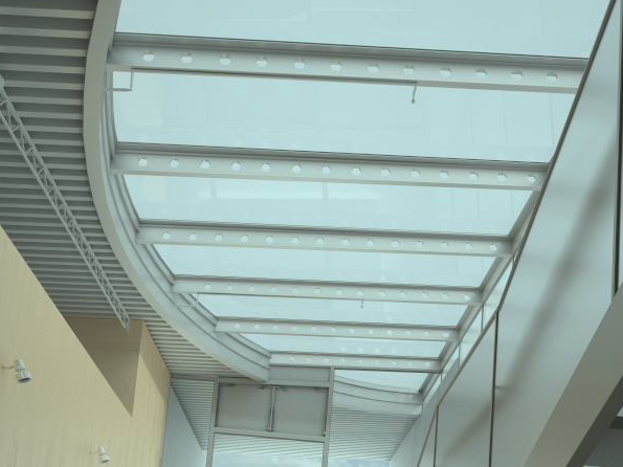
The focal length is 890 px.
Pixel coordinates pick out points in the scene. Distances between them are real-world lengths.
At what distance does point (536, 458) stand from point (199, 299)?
1103cm

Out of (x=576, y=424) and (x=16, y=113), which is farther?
(x=16, y=113)

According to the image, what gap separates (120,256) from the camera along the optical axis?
35.0 feet

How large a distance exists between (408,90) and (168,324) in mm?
5921

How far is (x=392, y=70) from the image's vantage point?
8.05 metres

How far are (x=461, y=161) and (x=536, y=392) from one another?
22.2 feet

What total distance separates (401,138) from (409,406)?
7.37 metres

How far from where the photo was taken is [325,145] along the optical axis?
941cm

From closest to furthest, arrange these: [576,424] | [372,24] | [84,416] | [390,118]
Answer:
[576,424] → [372,24] → [390,118] → [84,416]

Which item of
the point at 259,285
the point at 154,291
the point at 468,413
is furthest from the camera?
the point at 259,285

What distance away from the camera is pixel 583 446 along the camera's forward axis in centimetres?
238

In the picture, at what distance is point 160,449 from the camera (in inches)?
582

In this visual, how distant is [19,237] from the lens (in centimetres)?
1044

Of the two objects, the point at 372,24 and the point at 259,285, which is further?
the point at 259,285

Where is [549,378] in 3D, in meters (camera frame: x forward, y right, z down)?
(2.86, 0.77, 0.45)

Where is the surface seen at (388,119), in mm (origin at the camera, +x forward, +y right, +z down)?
(8970, 729, -996)

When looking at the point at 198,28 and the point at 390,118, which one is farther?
the point at 390,118

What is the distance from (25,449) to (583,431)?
249 inches

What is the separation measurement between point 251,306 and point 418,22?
22.3ft

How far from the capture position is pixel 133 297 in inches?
476

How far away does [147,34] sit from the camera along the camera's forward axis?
313 inches

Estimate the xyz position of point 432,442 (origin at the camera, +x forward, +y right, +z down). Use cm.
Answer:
(522, 72, 120)

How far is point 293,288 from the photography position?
13.0 meters
